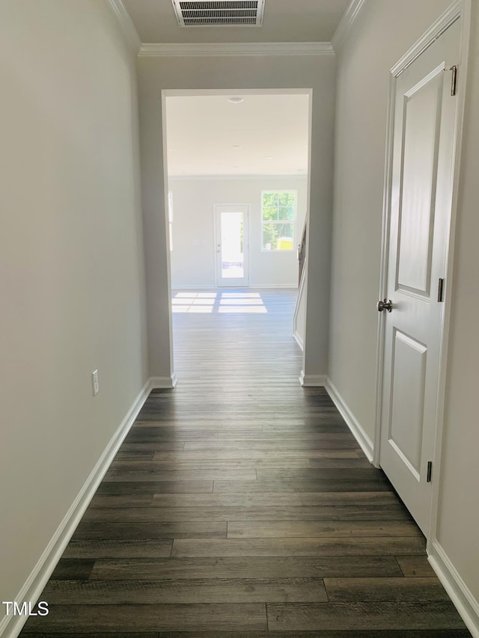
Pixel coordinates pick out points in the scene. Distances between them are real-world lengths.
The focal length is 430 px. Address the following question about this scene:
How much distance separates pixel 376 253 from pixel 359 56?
1338 mm

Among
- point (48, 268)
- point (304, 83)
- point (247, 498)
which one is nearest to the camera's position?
point (48, 268)

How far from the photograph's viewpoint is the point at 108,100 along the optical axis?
102 inches

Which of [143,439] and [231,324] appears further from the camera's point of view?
[231,324]

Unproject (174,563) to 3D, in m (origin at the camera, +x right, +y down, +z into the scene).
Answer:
(-0.26, 0.98, 1.71)

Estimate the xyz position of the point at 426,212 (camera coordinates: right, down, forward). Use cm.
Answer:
(78, -44, 177)

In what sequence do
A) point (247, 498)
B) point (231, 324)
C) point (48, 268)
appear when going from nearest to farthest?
point (48, 268), point (247, 498), point (231, 324)

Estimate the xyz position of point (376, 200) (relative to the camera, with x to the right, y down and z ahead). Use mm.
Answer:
(774, -675, 2416)

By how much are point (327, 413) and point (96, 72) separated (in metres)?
2.68

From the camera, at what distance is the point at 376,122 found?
2.39 m

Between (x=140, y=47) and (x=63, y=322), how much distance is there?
2496 mm

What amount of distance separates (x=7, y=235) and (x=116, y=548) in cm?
133

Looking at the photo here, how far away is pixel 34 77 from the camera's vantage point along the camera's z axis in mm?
1606

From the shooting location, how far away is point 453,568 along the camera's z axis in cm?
154

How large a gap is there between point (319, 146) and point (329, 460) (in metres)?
2.42

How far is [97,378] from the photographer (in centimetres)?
233

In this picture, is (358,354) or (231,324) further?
(231,324)

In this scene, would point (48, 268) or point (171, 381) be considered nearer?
point (48, 268)

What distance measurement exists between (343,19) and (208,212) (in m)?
8.18

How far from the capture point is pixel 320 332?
372 centimetres

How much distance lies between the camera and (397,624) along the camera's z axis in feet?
4.72

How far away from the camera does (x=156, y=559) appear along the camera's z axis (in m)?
1.74

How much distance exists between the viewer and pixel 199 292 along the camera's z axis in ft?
34.0
